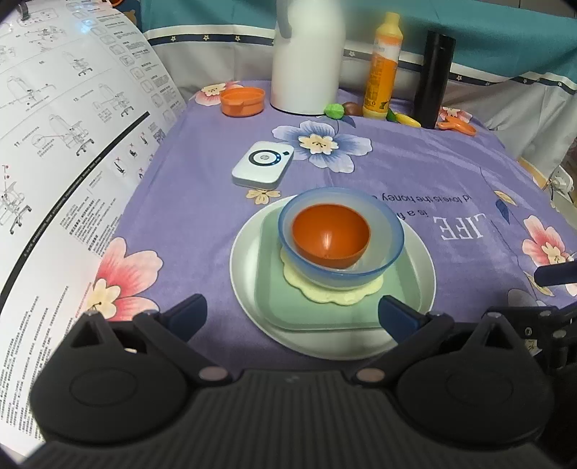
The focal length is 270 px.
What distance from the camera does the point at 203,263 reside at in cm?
24.9

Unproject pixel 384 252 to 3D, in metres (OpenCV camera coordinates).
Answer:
(0.074, 0.017, 0.203)

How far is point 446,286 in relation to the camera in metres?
0.24

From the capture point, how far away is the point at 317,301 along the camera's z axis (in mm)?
212

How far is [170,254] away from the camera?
25.6 centimetres

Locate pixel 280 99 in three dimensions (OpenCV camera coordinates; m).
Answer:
(-0.021, -0.269, 0.499)

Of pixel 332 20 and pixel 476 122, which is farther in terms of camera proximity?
pixel 476 122

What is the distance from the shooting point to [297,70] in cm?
44.4

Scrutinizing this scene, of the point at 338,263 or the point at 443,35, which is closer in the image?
the point at 338,263

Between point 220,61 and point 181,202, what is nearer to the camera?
point 181,202

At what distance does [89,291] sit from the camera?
0.781 feet

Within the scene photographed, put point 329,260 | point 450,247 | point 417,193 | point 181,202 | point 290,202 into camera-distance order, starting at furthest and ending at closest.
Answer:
1. point 417,193
2. point 181,202
3. point 450,247
4. point 290,202
5. point 329,260

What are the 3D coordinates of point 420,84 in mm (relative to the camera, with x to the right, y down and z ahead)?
(290, -328, 482)

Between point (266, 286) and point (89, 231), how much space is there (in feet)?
0.79

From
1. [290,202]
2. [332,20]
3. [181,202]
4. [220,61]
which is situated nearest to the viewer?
[290,202]

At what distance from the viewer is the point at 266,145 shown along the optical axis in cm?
37.6

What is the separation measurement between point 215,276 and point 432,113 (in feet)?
1.85

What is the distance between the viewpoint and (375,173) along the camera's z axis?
0.37 m

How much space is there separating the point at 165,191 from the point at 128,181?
3.58 inches

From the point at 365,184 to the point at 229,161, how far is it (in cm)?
19.3

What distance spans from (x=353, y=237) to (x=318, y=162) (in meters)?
0.18

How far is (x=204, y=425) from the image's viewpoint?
1.65 inches

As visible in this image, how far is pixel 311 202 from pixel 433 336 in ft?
0.59
